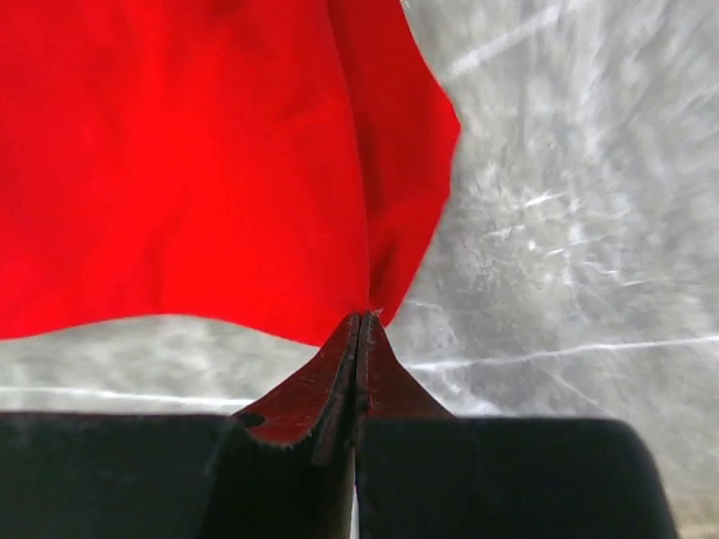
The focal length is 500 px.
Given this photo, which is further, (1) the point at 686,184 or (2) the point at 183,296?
(2) the point at 183,296

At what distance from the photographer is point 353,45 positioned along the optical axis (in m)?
0.19

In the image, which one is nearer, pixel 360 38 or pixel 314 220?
pixel 360 38

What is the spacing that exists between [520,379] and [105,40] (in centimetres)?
23.4

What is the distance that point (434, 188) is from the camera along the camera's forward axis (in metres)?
0.21

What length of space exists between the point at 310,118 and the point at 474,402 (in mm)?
154

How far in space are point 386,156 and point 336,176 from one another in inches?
0.89

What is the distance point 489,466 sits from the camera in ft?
0.10

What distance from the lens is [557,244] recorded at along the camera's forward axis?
21.7 centimetres

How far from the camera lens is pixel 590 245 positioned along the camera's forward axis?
8.50 inches

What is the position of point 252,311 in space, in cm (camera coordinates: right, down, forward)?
(-5.0, 1.9, 23.6)

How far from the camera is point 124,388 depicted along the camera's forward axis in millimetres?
257

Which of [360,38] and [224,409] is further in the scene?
[224,409]

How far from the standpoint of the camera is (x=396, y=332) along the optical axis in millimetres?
236

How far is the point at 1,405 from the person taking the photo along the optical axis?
0.870ft

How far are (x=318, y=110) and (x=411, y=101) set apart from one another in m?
0.04

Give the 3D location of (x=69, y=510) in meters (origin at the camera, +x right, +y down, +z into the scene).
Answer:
(-0.018, 0.015, 0.031)

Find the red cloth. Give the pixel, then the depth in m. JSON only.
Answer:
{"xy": [165, 152], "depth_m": 0.215}
